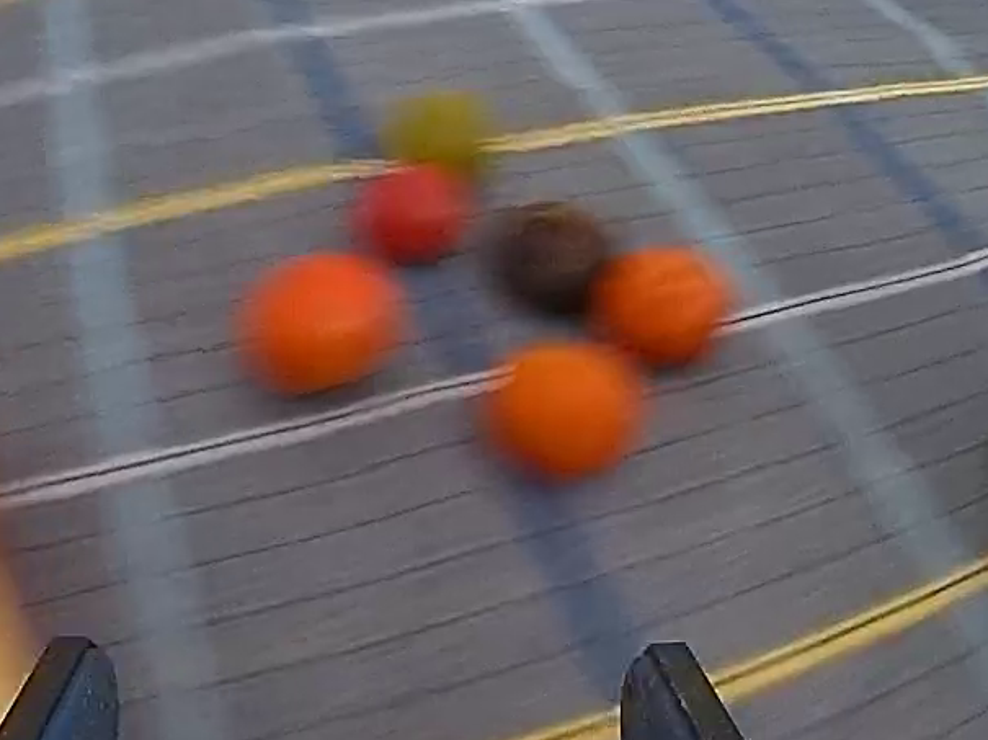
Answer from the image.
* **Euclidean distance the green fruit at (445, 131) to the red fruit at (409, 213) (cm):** 4
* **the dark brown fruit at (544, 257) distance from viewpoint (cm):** 30
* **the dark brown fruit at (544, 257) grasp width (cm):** 4
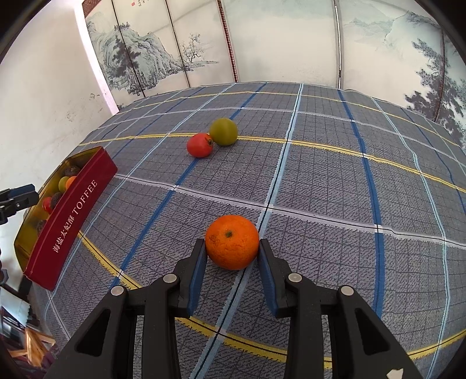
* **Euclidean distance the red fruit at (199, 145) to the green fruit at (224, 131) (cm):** 4
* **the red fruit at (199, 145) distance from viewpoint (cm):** 21
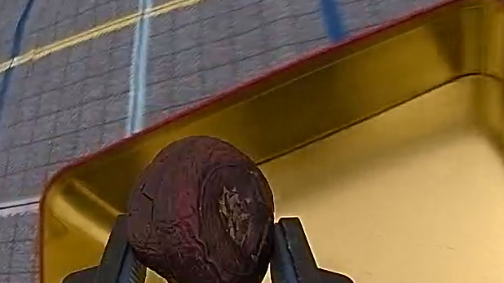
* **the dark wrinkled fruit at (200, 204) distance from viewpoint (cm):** 10
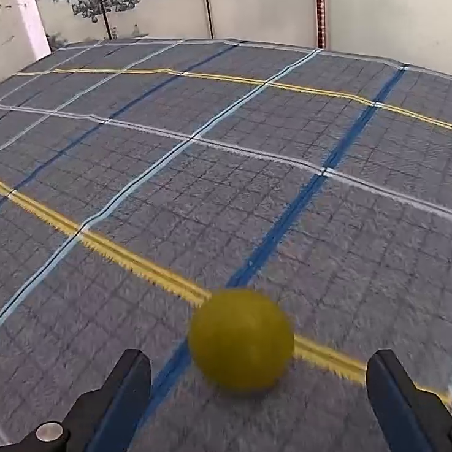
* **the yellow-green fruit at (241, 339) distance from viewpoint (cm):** 12
